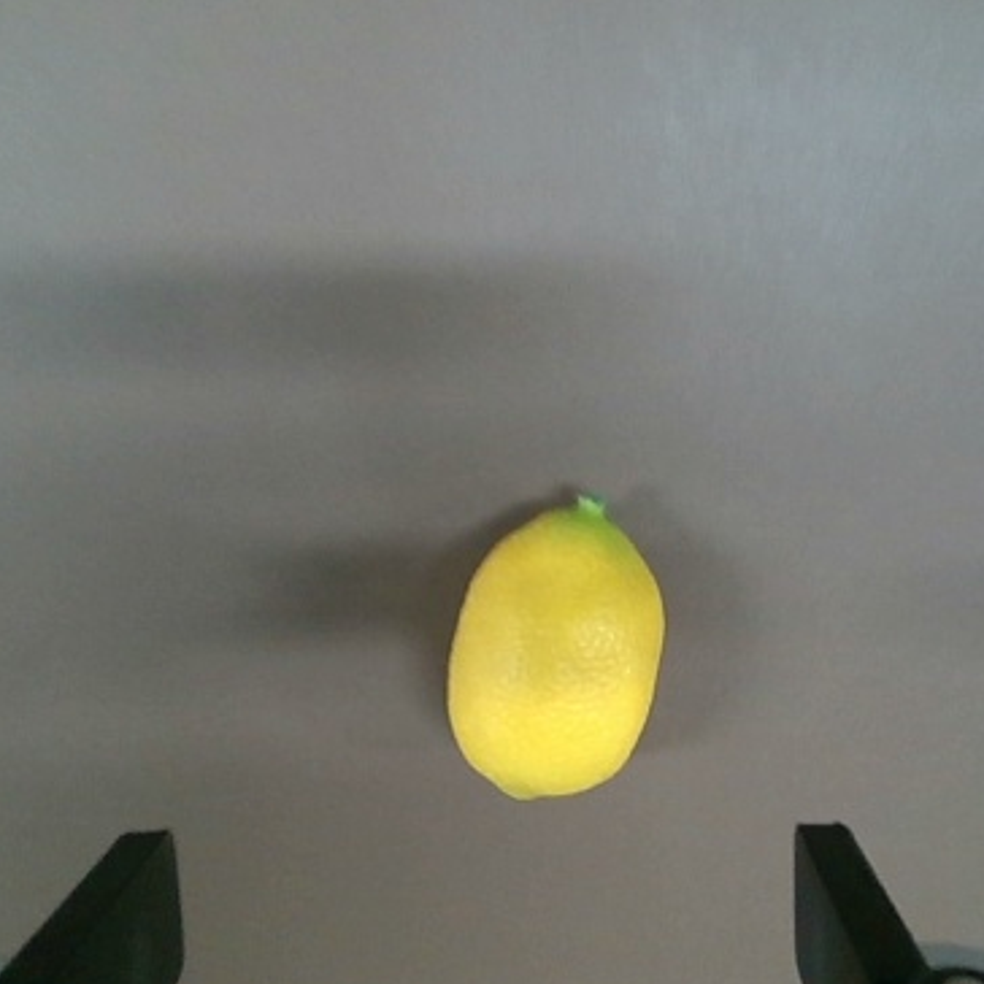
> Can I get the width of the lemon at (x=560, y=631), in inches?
Probably around 2.2 in.
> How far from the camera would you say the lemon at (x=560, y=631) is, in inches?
Roughly 11.0 in.
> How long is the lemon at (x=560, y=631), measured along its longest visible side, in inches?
Maybe 3.4 in.
